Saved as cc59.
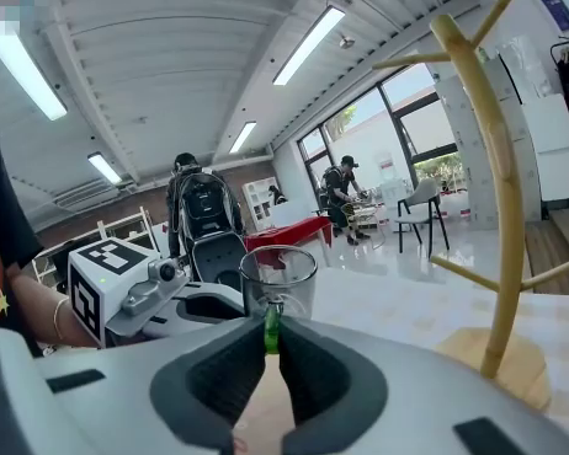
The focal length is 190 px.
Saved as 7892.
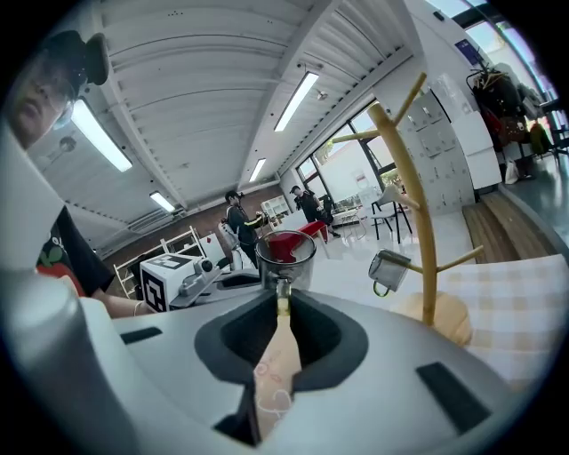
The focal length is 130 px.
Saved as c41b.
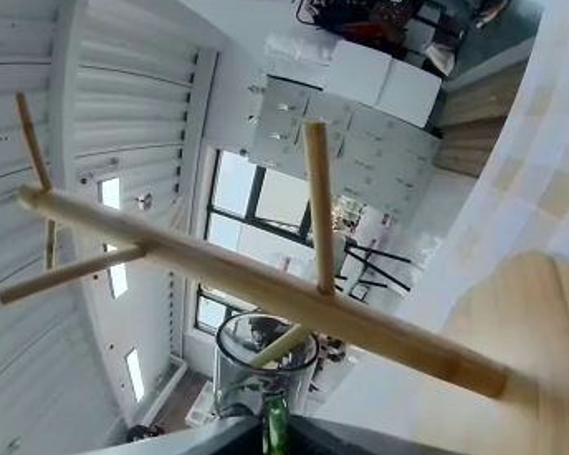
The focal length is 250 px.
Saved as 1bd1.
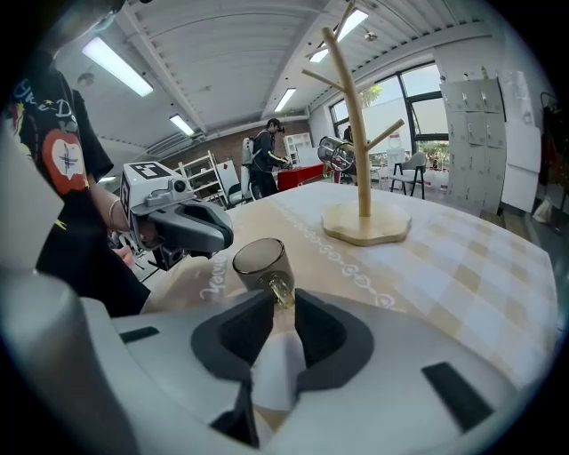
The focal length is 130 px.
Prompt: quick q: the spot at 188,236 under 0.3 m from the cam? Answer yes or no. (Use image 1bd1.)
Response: Yes.

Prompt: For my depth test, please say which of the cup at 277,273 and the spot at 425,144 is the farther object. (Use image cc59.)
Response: spot at 425,144

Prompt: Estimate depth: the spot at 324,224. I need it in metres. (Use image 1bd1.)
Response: 0.230

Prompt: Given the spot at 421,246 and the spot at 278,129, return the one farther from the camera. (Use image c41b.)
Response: spot at 278,129

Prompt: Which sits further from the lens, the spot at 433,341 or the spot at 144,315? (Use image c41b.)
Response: spot at 144,315

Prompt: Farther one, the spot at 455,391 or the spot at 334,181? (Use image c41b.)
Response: spot at 334,181

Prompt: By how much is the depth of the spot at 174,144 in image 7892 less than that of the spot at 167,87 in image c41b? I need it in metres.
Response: 0.944

